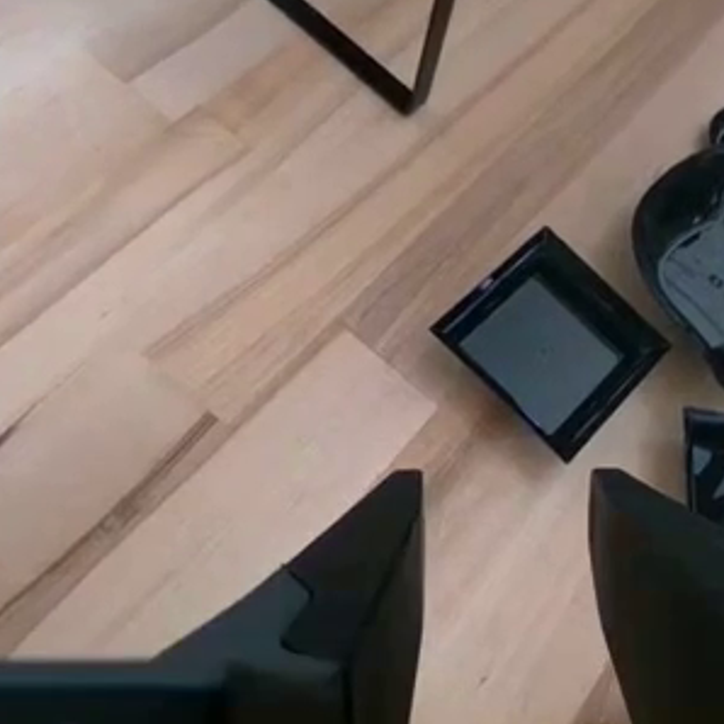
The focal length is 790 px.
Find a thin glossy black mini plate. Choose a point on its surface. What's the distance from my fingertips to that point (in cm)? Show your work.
Where the fingertips would meet: pixel (514, 512), depth ~ 11.0 cm
Thin glossy black mini plate: pixel (545, 331), depth ~ 27.5 cm
Forward = object depth - fingertip depth = 27.5 - 11.0 = 16.5 cm
Right of the fingertips ~ 2.6 cm
Down from the fingertips ~ -3.4 cm
Total distance = sqrt(forward**2 + right**2 + down**2) = sqrt(16.5**2 + 2.6**2 + (-3.4)**2) = 17.0 cm
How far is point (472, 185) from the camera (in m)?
0.299
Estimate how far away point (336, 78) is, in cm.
30.2
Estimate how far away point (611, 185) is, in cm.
31.4
